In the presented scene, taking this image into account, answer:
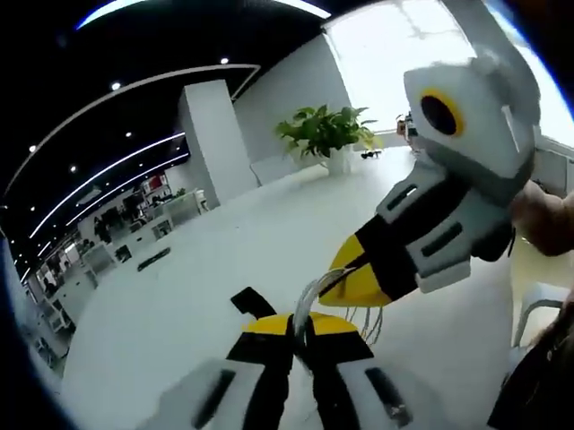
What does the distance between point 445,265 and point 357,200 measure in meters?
0.403

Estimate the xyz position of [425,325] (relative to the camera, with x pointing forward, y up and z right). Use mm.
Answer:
(124, -89, 117)

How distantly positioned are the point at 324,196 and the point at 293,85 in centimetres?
261.9

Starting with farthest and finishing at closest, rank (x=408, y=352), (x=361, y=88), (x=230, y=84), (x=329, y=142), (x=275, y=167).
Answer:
(x=230, y=84)
(x=361, y=88)
(x=275, y=167)
(x=329, y=142)
(x=408, y=352)

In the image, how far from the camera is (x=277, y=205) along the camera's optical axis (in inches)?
24.47

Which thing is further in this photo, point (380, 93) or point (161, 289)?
point (380, 93)

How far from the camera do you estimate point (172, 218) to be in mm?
1842

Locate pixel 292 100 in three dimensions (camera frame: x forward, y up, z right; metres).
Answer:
(2.402, 1.902, -0.043)

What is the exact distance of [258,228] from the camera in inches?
18.63

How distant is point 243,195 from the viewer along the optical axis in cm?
102.5

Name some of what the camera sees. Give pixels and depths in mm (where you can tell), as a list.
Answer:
- strap (252, 301): 227 mm
- white table (179, 296): 281 mm
- chair (534, 305)
- potted plant (327, 134): 703 mm
- white earphone cable (308, 296)

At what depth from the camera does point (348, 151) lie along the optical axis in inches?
29.51

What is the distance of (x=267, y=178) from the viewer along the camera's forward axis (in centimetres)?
140.1

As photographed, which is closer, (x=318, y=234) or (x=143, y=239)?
(x=318, y=234)

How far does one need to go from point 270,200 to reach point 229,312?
1.801 feet

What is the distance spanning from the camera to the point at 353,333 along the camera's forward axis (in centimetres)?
7.8

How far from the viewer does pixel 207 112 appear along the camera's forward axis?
215.6cm

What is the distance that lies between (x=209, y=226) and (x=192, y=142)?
2.423 metres
